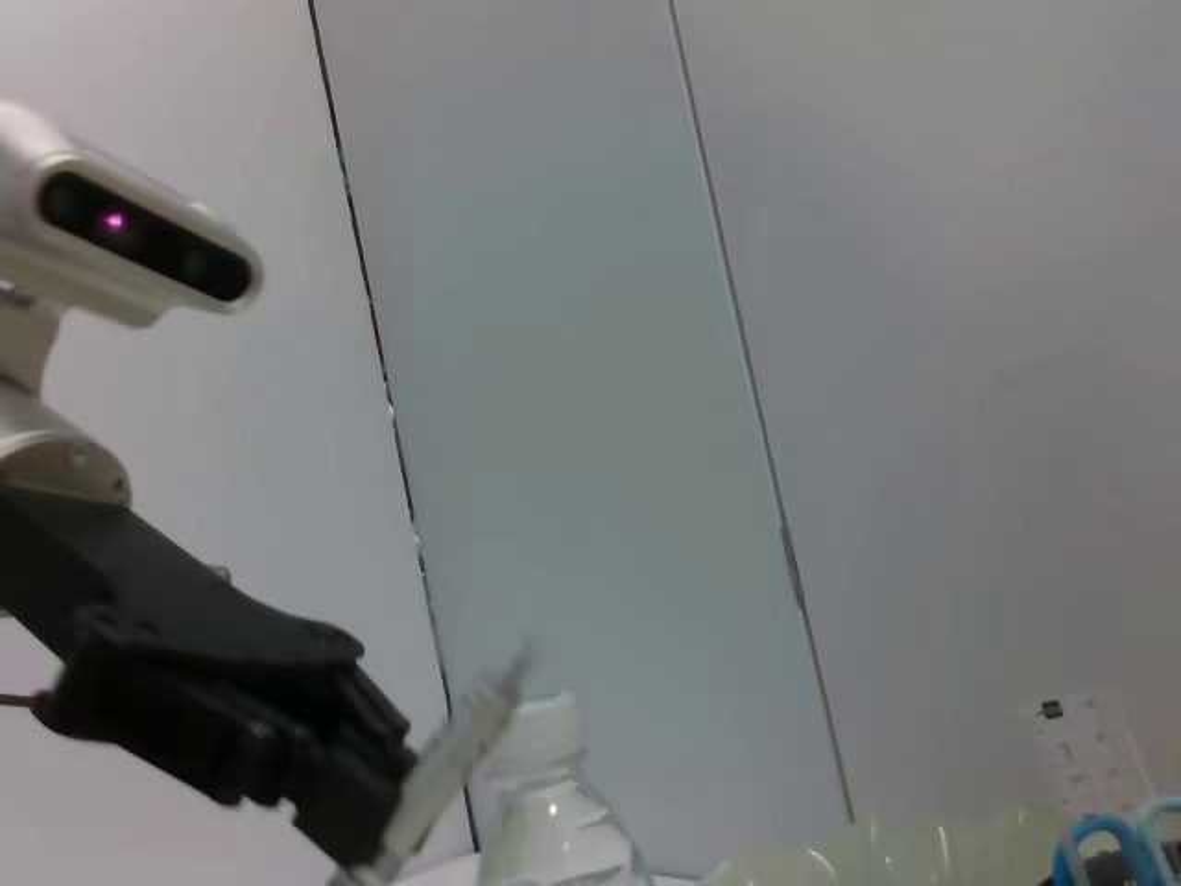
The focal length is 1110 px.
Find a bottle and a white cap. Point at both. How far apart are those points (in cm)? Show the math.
Bottle: at (556, 829), depth ≈ 33.5 cm
White cap: at (543, 733), depth ≈ 33.7 cm
Offset across the image ≈ 2.8 cm
Depth offset = 33.7 - 33.5 = 0.2 cm
Total distance = √(offset across the image² + depth offset²) = √(2.8² + 0.2²) = 2.8 cm
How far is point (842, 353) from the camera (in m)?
0.588
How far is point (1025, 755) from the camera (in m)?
0.538
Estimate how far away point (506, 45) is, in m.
0.768
